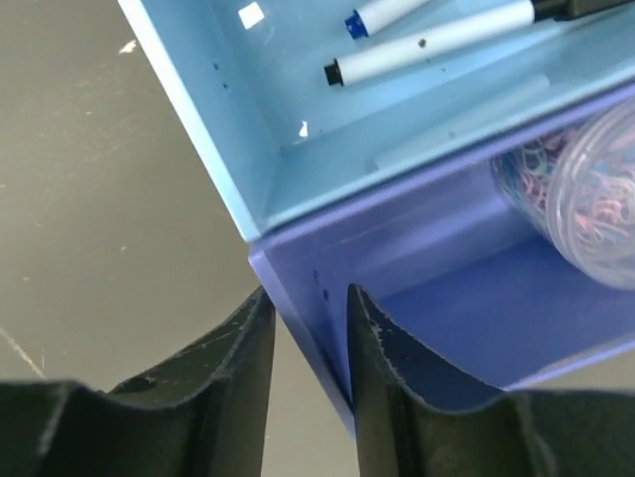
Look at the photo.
Compute the depth of the light blue tray near (226, 75) in camera coordinates. (in millimetres) -> 143 mm.
Can you measure the light blue tray near (226, 75) to the point at (393, 171), in millimetres? -> 66 mm.
How much more remote from the camera is the purple tray near (417, 242) than the point at (244, 403), in millimetres? -> 101 mm.
Need to know the nearer one: the point at (393, 298) or the point at (393, 171). -> The point at (393, 171).
The point at (542, 14) vs the point at (471, 389): is the first one nearer the camera? (yes/no) -> No.
Need the farther of the point at (556, 323) and the point at (192, 390) from the camera. -> The point at (556, 323).
what's the real distance the purple tray near (417, 242) to the point at (393, 298)
(in millimetres) -> 25 mm.
Between the point at (471, 389) and the point at (542, 14), how far is it, in millimetres? -> 140 mm.
